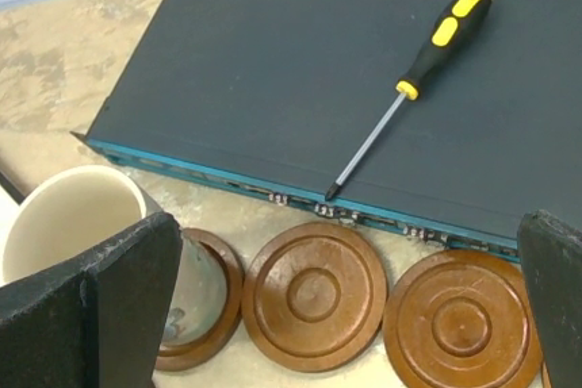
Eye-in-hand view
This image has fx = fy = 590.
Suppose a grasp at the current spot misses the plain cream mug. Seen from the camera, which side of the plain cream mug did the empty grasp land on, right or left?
Right.
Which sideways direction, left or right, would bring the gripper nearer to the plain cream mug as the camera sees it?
Left.
